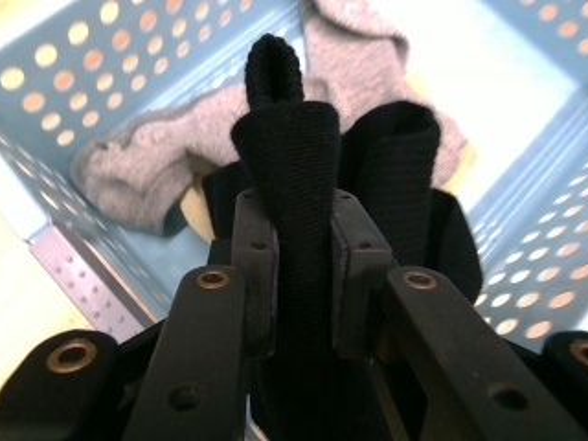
Q: what depth is the black sock near 287,157 at
Use a full sentence.
A: The range from the camera to the black sock near 287,157 is 0.092 m.
Q: what depth is the grey sock near 144,173 at
Use a full sentence.
A: The range from the camera to the grey sock near 144,173 is 0.182 m.
Q: what depth is the point at 54,300 at
Use a full sentence.
A: The range from the camera to the point at 54,300 is 0.189 m.
